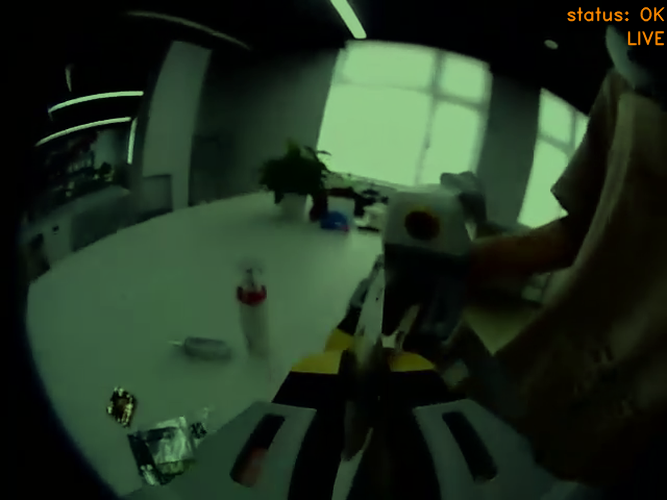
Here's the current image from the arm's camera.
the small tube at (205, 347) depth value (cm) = 27
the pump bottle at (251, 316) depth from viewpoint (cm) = 27
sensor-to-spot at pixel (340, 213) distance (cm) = 97
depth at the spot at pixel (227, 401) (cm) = 23
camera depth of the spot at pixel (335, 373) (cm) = 9
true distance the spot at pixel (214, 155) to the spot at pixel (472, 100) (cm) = 335
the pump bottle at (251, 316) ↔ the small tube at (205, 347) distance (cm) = 12
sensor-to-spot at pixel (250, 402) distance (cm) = 24
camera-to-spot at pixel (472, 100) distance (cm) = 163
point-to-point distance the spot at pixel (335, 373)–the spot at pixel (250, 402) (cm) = 26
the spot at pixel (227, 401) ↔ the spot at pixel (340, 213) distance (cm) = 85
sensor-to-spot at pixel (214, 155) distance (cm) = 246
